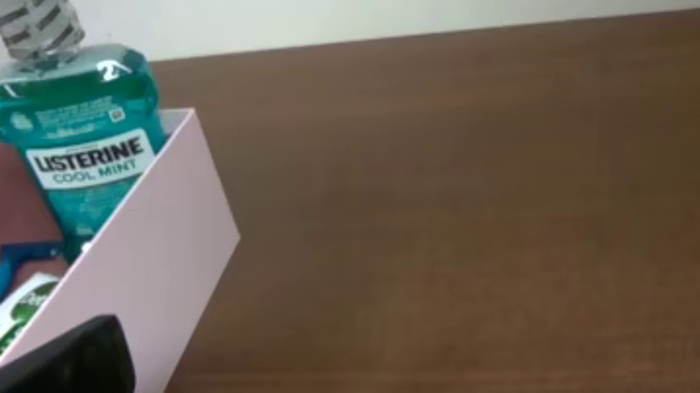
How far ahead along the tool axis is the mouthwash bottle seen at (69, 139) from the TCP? 20.2 cm
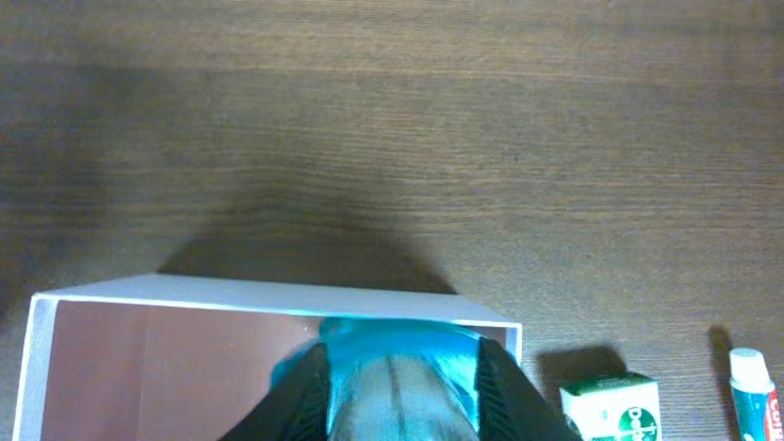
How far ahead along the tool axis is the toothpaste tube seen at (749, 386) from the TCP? 12.1 cm
